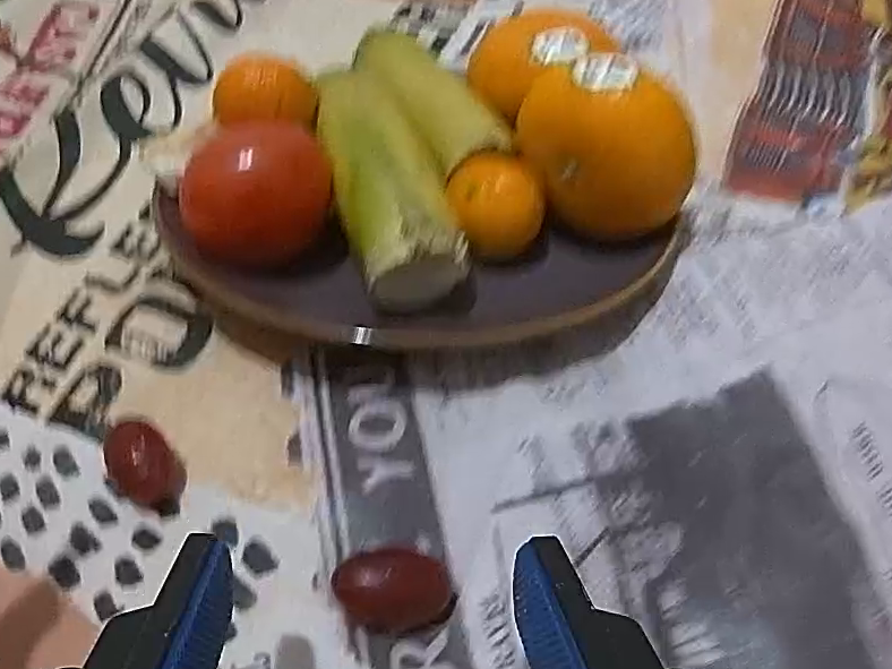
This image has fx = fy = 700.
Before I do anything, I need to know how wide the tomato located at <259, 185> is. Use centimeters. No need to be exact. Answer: Approx. 5 cm.
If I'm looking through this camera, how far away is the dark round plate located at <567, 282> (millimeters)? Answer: Approx. 211 mm.
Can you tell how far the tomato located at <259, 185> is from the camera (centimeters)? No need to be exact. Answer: Approx. 20 cm.
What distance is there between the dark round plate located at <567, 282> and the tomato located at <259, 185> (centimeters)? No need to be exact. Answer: Approx. 10 cm.
